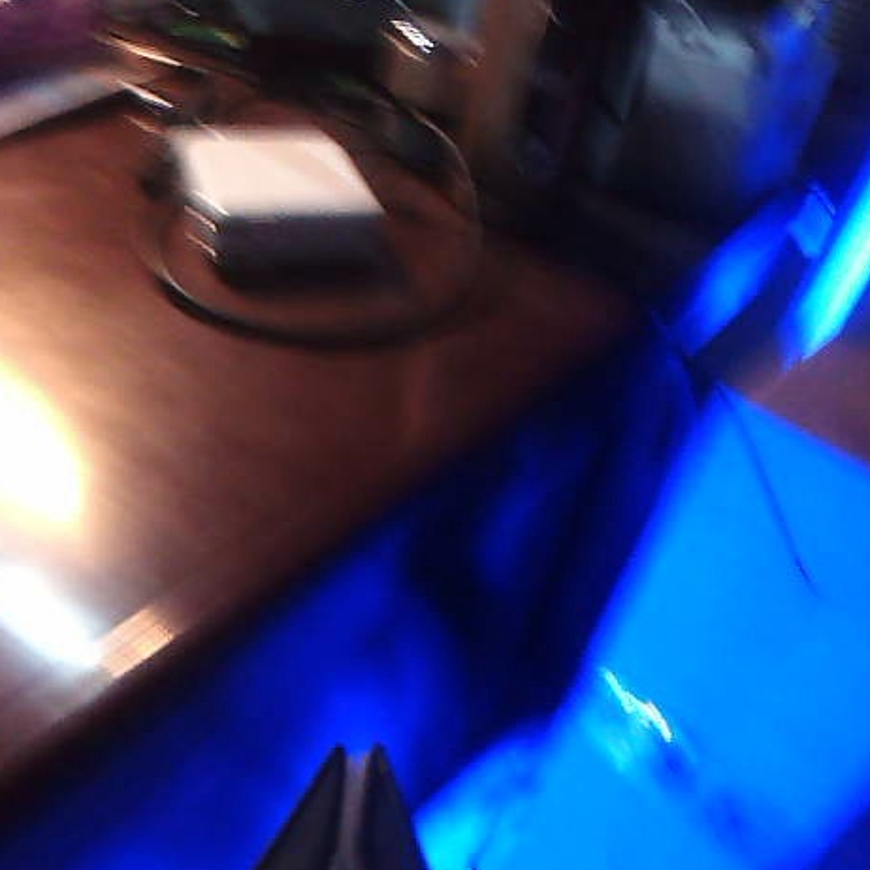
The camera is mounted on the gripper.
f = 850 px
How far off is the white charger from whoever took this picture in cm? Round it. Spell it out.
thirty-eight centimetres
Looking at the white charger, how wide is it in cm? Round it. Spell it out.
nine centimetres
